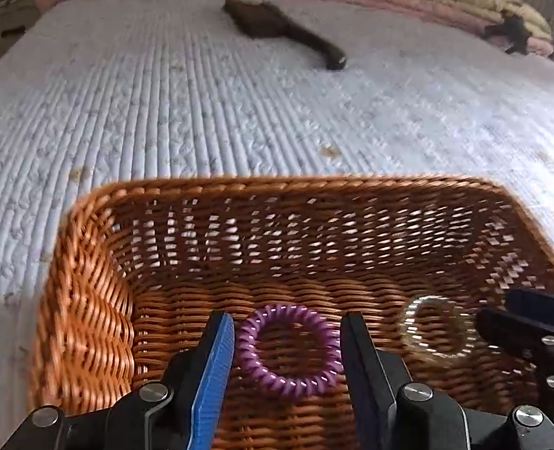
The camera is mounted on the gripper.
* **camera depth of pixel (295, 412):** 17 centimetres.
* **pixel (426, 81) camera range:** 53 centimetres.
* **distance between pixel (295, 412) and pixel (187, 267):** 10 centimetres.
